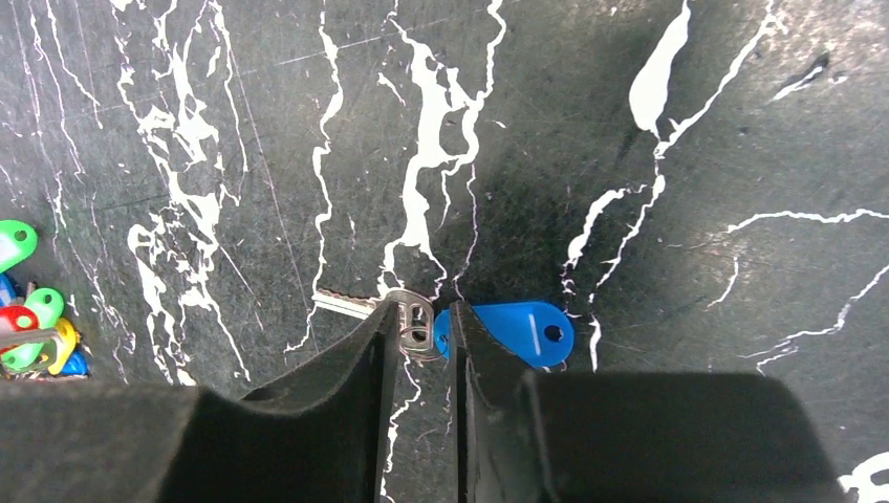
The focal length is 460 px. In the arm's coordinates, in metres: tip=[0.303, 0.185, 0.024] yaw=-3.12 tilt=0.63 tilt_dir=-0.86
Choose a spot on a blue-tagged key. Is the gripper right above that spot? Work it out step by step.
Blue-tagged key: pixel (528, 325)
Where the gripper would land: (434, 296)
Error right in the picture ~ 0.034 m
Error up in the picture ~ -0.001 m
Picture right, in the arm's axes = (cos(yaw), sin(yaw)) = (cos(-3.12), sin(-3.12)) = (-1.000, -0.022)
Picture up, in the arm's axes = (-sin(yaw), cos(yaw)) = (0.022, -1.000)
Move = error right * picture right + error up * picture up = 0.034 * (-1.000, -0.022) + (-0.001) * (0.022, -1.000) = (-0.034, 0.000) m
Target = tip + move = (0.303, 0.185) + (-0.034, 0.000) = (0.269, 0.185) m
Distance to move = sqrt((-0.034)**2 + 0.000**2) = 0.034 m
Lined up (within 0.02 m)? 0.034 >= 0.02, so no
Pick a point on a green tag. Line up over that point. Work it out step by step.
Green tag: pixel (17, 233)
Where the gripper would land: (434, 296)
Error right in the picture ~ -0.247 m
Error up in the picture ~ -0.010 m, after correcting for the viewing angle (in raw pixels, the point is above the landing spot)
Picture right, in the arm's axes = (cos(yaw), sin(yaw)) = (cos(-3.12), sin(-3.12)) = (-1.000, -0.022)
Picture up, in the arm's axes = (-sin(yaw), cos(yaw)) = (0.022, -1.000)
Move = error right * picture right + error up * picture up = -0.247 * (-1.000, -0.022) + (-0.010) * (0.022, -1.000) = (0.247, 0.015) m
Target = tip + move = (0.303, 0.185) + (0.247, 0.015) = (0.550, 0.200) m
Distance to move = sqrt(0.247**2 + 0.015**2) = 0.247 m
Lined up already (within 0.02 m)? 0.247 >= 0.02, so no
